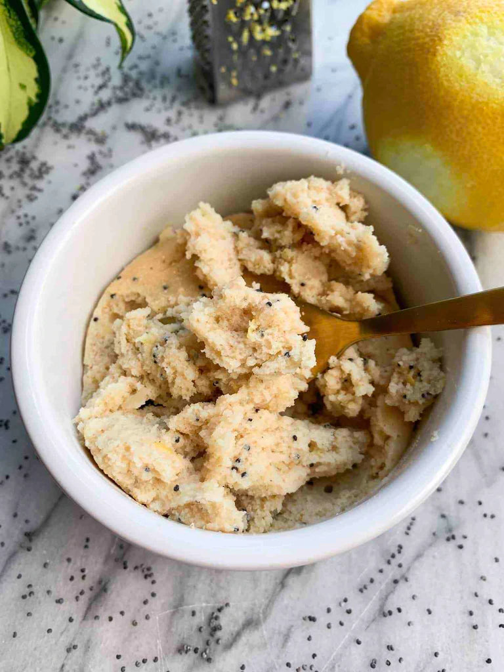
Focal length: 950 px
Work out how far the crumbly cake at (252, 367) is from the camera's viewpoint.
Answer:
19.6 cm.
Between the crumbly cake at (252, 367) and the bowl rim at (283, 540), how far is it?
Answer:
3.6 cm.
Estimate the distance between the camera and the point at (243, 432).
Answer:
19.5 cm.
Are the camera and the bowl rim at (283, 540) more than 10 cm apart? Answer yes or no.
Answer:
Yes.
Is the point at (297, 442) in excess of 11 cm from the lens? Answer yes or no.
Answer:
Yes.
